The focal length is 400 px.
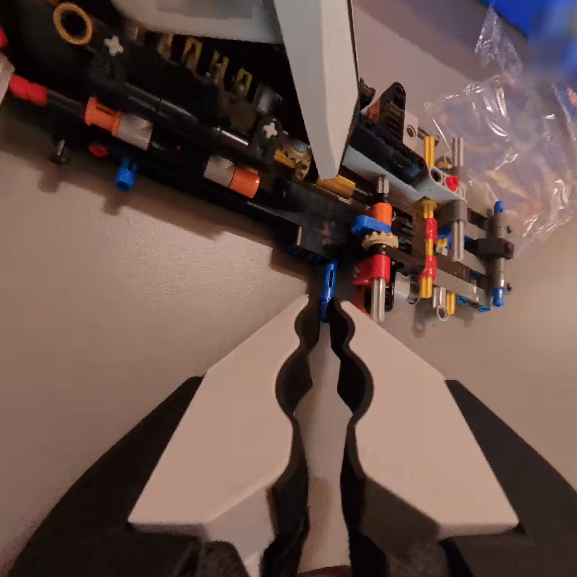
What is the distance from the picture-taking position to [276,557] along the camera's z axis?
125 mm

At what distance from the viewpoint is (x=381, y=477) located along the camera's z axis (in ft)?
0.216

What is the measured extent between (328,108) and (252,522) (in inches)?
4.17

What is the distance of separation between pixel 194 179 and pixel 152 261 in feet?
0.095

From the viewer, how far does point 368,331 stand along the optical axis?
108mm

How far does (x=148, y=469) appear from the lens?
0.233 ft

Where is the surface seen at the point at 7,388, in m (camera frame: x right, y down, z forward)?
(-0.072, 0.027, 0.109)

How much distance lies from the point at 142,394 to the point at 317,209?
85mm

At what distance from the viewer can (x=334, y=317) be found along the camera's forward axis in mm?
122

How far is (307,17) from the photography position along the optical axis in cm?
10.3

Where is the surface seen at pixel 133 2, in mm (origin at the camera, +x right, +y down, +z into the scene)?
(-38, -70, 114)

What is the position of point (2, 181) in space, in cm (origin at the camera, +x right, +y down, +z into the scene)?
(-7.7, -2.7, 12.1)

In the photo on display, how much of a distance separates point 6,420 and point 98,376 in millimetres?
23

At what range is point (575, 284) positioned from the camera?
0.247 meters

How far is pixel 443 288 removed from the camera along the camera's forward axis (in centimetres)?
17.0

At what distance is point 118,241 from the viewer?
131 mm
